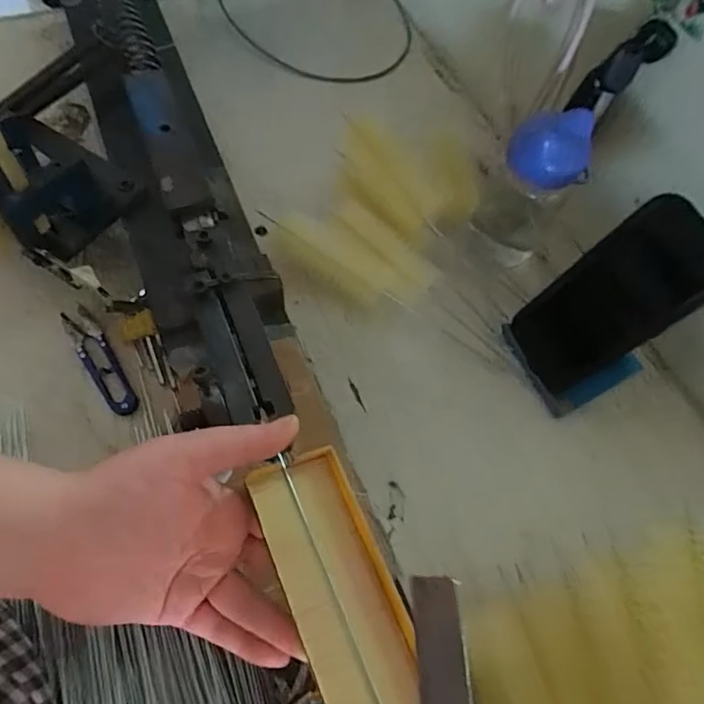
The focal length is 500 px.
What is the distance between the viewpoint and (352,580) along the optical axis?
9.27 inches

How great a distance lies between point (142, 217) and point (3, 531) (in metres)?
0.301

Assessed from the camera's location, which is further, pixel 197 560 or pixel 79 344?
pixel 79 344

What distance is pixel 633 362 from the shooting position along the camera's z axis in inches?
15.28

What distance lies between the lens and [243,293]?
28.3 centimetres

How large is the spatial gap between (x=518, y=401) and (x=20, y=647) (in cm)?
40.5

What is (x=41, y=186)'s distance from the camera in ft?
1.152

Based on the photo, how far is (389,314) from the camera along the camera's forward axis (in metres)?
0.458

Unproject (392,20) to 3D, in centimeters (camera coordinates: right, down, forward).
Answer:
(6.0, -49.2, 77.0)

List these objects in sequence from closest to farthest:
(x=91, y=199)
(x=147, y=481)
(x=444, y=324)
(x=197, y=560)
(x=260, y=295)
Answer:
(x=147, y=481) < (x=197, y=560) < (x=260, y=295) < (x=91, y=199) < (x=444, y=324)

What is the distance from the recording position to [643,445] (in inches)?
15.88

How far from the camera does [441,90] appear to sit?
0.628 m

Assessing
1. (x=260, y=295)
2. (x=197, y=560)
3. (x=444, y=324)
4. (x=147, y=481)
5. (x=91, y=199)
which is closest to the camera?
(x=147, y=481)

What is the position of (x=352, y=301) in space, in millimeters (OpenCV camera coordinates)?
(0, -46, 461)

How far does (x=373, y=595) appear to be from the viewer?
0.762 feet

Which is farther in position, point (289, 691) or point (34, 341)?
point (34, 341)

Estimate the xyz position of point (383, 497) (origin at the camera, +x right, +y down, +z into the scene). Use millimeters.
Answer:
(25, 116, 393)

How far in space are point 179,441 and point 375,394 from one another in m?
0.248

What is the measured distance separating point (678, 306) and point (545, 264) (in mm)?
188

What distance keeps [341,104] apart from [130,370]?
1.486 ft

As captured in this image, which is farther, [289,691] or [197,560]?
[289,691]

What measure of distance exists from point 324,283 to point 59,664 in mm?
351

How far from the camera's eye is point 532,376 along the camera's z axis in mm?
448
